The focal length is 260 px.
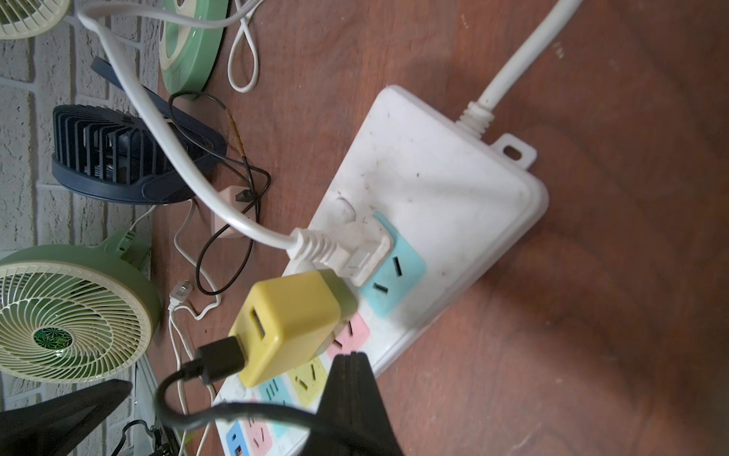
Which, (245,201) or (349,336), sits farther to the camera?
(245,201)

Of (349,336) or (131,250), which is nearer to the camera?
(349,336)

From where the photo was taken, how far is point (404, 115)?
0.344 ft

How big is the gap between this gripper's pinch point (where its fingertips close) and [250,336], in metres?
0.05

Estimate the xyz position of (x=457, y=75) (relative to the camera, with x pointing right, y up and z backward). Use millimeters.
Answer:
(48, 66, -120)

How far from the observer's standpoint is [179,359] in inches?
16.38

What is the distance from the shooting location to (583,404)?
0.09 metres

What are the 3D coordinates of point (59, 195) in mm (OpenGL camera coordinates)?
(-586, 56, -503)

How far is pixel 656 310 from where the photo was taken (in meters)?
0.08

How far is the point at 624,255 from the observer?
0.09m

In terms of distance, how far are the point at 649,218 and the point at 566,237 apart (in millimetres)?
22

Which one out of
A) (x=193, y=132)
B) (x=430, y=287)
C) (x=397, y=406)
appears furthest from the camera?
(x=193, y=132)

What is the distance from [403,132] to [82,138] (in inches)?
12.03

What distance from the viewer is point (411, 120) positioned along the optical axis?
0.339ft

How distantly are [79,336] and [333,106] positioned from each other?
54.4 cm

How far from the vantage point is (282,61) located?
21.2cm

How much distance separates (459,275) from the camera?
9.3cm

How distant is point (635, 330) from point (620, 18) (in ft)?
0.32

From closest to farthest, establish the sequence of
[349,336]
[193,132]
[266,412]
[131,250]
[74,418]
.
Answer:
[266,412] < [349,336] < [74,418] < [193,132] < [131,250]

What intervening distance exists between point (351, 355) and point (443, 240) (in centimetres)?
5.1

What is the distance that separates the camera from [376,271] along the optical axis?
0.375 feet

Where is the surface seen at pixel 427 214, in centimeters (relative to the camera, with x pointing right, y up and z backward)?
(2.8, 0.4, -10.1)

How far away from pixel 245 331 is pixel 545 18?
6.62 inches

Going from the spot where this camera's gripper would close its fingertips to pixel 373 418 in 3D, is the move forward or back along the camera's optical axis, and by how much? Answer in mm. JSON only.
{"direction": "back", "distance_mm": 30}

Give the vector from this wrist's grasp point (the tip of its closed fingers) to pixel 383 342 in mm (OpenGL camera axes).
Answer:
(12, 2, -18)

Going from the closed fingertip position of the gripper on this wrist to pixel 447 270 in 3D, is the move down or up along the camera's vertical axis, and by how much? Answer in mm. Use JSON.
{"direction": "up", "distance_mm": 35}

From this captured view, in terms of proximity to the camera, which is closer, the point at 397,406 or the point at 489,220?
the point at 489,220
